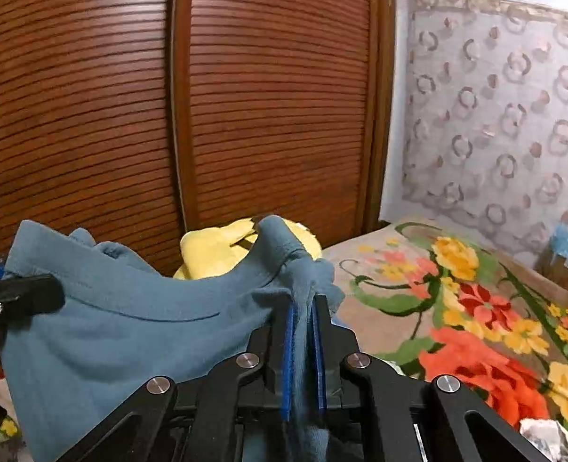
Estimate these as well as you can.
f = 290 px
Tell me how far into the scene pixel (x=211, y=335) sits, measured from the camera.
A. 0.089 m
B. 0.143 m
B

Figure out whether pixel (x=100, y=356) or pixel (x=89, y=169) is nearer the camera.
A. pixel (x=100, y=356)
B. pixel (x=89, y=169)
A

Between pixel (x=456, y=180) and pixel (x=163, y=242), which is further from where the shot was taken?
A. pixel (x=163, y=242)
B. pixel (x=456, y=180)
B

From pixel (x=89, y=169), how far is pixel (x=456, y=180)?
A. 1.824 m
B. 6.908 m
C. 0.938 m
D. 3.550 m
A

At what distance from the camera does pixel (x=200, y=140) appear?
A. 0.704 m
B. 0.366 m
A

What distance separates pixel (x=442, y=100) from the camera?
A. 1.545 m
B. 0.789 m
A

